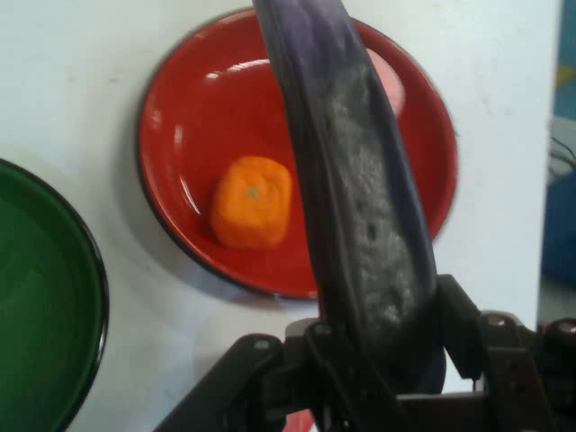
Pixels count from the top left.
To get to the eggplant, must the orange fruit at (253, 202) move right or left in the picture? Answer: Right.
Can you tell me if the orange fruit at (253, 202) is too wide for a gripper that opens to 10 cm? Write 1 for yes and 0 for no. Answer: 0
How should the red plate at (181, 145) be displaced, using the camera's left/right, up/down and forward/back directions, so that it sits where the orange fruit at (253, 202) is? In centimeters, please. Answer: Right: 5.7 cm, down: 4.4 cm and back: 4.8 cm.
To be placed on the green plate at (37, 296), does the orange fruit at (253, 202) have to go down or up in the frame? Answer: Down.
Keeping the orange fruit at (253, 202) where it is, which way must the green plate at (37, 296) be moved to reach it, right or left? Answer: Right.
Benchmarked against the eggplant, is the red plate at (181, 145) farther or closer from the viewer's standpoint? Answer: Farther.
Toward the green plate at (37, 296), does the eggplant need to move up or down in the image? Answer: Down.
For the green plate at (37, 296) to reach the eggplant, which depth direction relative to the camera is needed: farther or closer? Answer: Closer.
